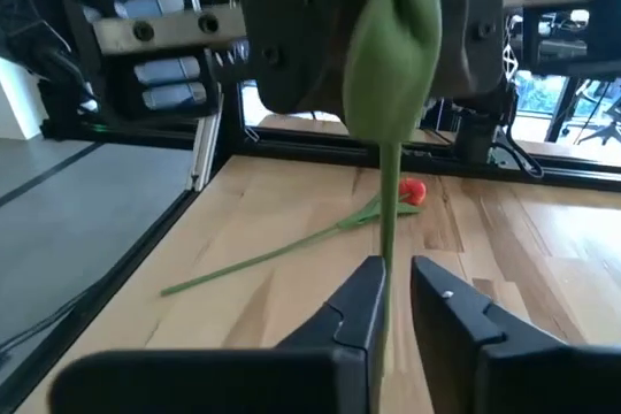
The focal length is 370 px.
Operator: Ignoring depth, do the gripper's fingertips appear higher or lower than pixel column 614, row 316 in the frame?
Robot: higher
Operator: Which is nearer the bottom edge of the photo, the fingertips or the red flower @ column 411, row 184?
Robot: the fingertips
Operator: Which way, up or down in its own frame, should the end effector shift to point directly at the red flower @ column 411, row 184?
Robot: down
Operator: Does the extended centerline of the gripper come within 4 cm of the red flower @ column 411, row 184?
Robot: no
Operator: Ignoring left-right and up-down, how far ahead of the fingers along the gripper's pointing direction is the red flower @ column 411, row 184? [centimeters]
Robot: 34.9 cm
